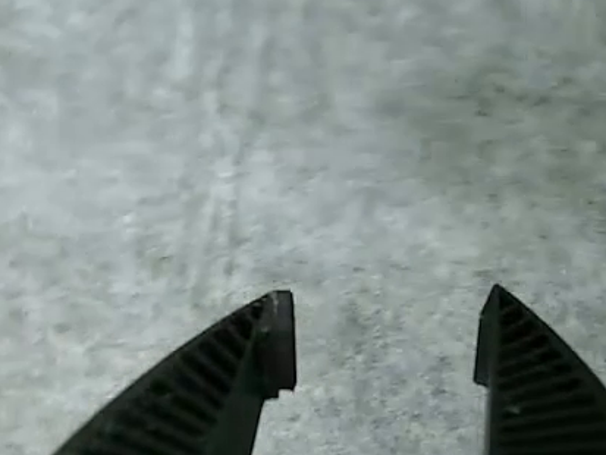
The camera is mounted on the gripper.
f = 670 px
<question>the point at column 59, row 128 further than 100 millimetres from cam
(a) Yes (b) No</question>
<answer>a</answer>
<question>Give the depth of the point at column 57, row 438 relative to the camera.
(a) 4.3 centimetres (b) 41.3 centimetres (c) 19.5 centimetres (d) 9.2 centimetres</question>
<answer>c</answer>
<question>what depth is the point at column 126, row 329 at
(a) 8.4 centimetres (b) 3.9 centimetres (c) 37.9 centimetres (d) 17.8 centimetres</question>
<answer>d</answer>
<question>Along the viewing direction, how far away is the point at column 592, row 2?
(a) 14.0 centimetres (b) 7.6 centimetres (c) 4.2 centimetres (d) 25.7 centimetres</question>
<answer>a</answer>
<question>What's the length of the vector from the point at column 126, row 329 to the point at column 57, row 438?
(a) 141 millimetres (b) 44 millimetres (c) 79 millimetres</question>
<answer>b</answer>
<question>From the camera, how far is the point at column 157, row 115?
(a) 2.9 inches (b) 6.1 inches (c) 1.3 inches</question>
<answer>b</answer>
